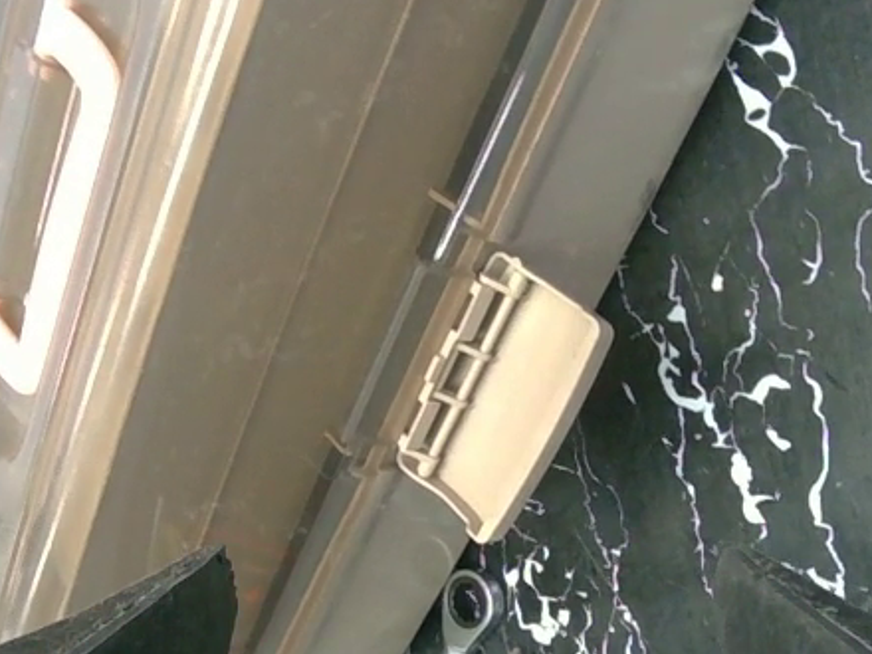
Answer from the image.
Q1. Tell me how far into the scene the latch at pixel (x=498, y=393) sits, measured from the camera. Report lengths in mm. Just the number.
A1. 300

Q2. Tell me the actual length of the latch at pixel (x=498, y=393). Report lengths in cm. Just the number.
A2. 8.6

